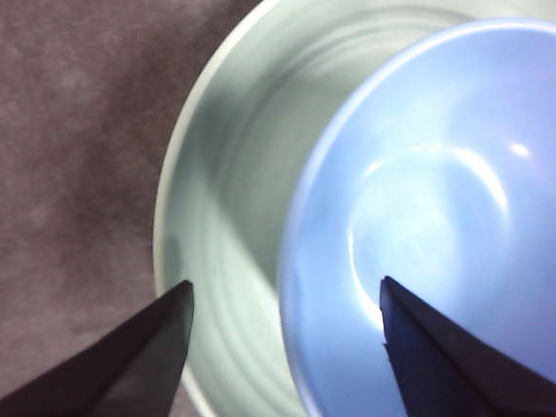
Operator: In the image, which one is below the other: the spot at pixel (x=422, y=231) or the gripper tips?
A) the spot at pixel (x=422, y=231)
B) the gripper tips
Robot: B
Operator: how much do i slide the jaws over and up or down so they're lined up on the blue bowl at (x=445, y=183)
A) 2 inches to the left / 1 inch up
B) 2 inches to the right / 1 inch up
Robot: B
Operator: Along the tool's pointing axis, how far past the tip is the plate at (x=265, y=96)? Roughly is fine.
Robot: 2 inches
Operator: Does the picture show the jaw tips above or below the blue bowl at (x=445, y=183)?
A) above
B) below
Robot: B
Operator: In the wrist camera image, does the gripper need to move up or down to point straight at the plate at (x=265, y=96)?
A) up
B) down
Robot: A
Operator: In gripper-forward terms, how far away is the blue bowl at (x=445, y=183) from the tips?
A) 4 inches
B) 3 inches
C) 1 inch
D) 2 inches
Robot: D
